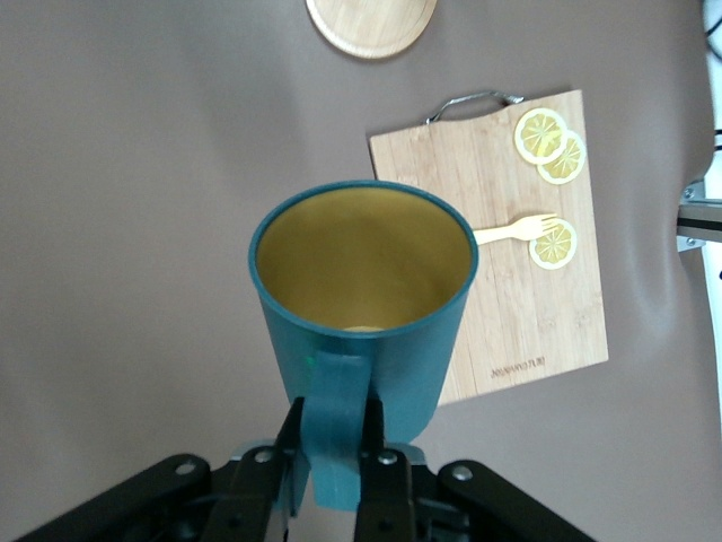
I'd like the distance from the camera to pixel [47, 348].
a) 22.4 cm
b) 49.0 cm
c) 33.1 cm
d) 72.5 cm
b
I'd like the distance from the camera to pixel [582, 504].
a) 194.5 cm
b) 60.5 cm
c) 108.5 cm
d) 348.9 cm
b
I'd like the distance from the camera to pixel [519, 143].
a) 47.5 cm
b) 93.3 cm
a
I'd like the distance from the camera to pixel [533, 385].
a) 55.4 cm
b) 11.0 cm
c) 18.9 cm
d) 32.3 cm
a
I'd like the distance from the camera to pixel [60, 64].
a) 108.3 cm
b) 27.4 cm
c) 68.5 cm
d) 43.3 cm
d
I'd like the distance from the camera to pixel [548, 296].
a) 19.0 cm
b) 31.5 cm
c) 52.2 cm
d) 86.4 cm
c
